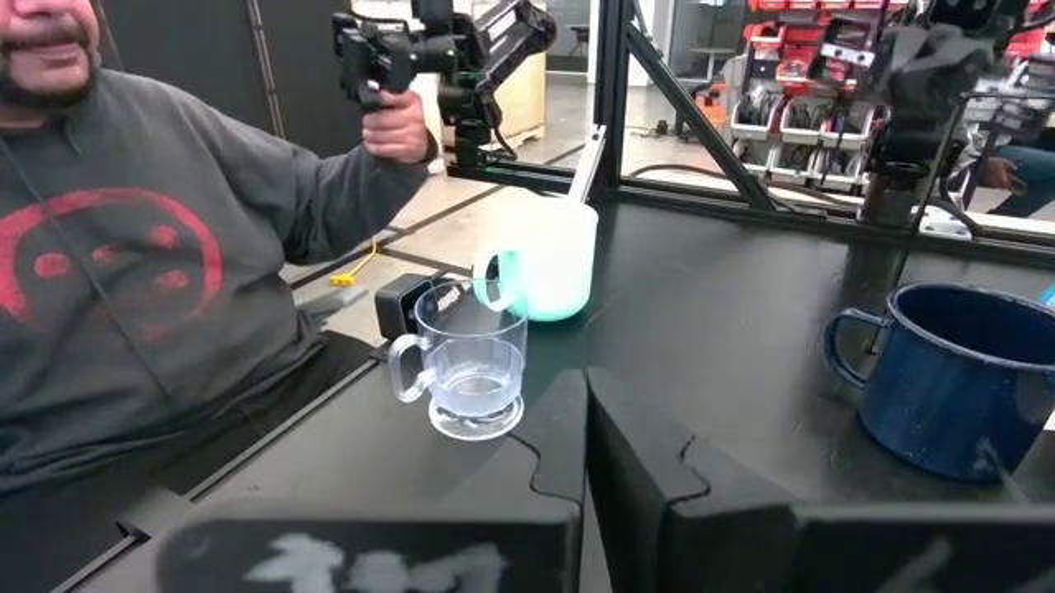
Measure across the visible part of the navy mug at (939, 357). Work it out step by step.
Actual span ≈ 12.3 cm
Edge pixels: (939, 285), (939, 473)
Apparent span = 473 - 285 = 188 px
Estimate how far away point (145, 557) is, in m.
0.28
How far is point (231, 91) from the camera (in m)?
2.12
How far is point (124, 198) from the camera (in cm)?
59.2
